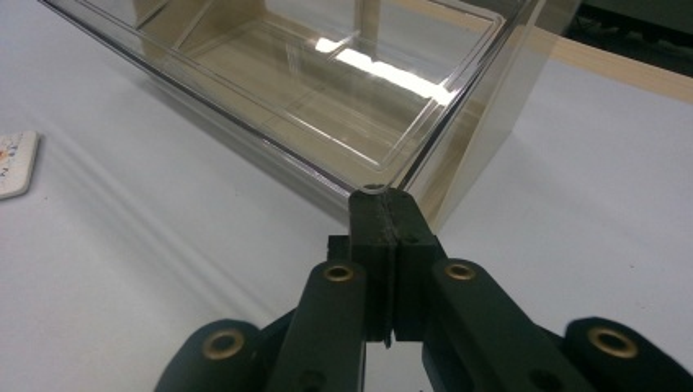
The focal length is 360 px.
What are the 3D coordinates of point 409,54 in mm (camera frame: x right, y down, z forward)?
(57, -127, 320)

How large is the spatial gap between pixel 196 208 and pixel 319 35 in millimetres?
212

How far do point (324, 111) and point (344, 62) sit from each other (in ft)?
0.220

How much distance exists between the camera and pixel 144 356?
0.519ft

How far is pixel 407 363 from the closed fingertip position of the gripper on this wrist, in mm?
85

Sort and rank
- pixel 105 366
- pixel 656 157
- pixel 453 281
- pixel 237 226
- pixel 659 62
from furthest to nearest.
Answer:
pixel 659 62 → pixel 656 157 → pixel 237 226 → pixel 105 366 → pixel 453 281

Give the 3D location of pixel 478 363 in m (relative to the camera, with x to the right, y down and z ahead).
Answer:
(0.020, 0.025, 0.053)

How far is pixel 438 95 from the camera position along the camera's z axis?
0.280 meters

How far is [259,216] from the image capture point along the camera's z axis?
0.209m

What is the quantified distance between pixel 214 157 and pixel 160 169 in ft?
0.113

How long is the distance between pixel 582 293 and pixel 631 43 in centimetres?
190.5

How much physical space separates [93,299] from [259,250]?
0.083 m

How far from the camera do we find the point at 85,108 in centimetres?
27.0

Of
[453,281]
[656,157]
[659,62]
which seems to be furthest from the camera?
[659,62]

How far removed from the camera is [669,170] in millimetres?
236

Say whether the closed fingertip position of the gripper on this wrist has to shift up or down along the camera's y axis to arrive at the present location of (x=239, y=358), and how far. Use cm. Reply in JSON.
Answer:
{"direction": "down", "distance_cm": 1.8}

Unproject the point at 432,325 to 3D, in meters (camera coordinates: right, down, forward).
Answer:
(0.018, 0.028, 0.075)

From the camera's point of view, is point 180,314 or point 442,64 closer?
point 180,314

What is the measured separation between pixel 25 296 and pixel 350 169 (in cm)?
18.4

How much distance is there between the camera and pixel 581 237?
0.664ft

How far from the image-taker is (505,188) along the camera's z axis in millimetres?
225

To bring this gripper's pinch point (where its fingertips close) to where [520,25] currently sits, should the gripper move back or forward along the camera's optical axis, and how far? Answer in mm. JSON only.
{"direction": "forward", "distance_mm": 19}

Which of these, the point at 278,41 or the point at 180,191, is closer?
the point at 180,191

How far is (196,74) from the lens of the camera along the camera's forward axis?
292 mm

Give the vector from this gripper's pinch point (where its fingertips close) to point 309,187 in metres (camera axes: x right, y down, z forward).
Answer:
(-0.031, -0.012, 0.111)

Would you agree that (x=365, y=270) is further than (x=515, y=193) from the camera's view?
No

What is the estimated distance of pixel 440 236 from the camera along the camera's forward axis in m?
0.202
